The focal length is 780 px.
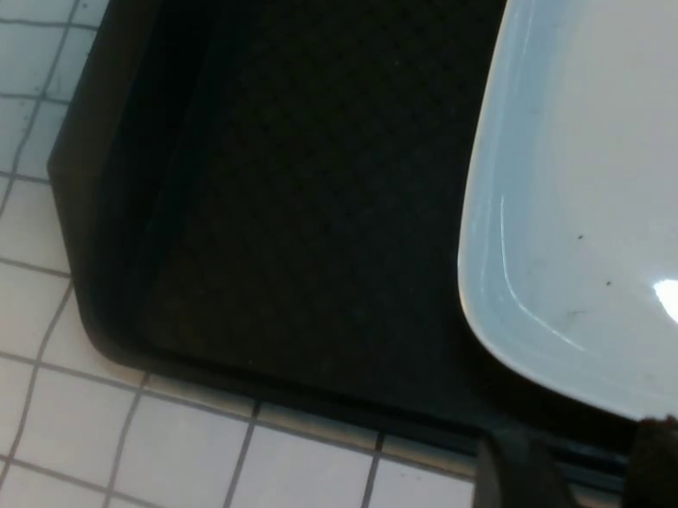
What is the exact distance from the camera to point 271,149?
1.075 feet

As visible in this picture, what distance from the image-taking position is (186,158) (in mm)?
334

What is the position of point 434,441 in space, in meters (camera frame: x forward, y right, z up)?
(0.272, 0.033, -0.065)

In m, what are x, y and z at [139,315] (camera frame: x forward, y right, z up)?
(0.314, -0.081, -0.025)

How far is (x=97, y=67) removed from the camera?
0.321 m

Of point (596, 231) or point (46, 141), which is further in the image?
point (46, 141)

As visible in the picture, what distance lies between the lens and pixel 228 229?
31.9 centimetres

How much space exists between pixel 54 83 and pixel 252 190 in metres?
0.120

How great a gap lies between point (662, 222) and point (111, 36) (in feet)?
0.739

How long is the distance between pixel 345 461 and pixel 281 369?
42 mm

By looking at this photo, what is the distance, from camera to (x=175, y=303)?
0.313 metres

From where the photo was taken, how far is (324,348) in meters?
0.294

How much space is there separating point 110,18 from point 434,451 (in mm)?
218

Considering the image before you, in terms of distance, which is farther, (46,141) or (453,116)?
(46,141)

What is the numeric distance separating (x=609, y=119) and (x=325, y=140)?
108 millimetres

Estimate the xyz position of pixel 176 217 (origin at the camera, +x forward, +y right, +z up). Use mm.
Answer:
(326, -68, 15)

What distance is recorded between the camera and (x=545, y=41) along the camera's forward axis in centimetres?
31.1

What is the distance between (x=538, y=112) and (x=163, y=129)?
151 millimetres

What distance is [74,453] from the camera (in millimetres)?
304

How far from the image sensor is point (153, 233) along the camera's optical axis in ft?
1.069

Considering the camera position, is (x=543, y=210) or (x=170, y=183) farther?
(x=170, y=183)
